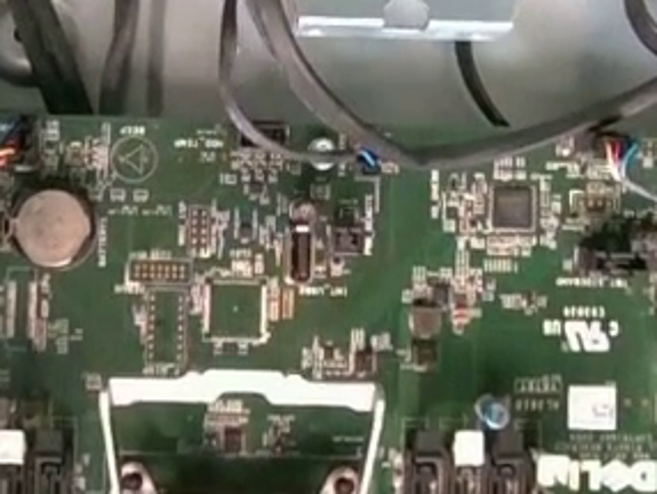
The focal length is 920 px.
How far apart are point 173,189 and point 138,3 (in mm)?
57

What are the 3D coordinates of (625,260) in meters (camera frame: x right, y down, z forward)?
(0.077, 0.003, 0.247)

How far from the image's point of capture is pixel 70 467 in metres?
0.24

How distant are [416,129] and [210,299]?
2.84 inches

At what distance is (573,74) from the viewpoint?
0.27 meters

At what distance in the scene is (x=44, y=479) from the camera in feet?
0.77

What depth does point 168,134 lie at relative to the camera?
24.1cm

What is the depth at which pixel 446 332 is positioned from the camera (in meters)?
0.25

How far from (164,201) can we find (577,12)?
0.429 feet

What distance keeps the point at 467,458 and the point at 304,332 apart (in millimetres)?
52

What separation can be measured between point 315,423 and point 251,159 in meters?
0.07

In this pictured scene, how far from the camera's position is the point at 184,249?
24.3 centimetres

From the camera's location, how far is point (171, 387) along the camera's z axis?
0.798 feet

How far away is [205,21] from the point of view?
0.26m

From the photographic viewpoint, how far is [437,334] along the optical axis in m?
0.25

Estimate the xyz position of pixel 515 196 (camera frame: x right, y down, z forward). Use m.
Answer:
(0.050, -0.014, 0.251)

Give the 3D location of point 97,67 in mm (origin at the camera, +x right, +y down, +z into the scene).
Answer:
(-66, -51, 255)

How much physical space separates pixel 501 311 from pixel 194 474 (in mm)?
93
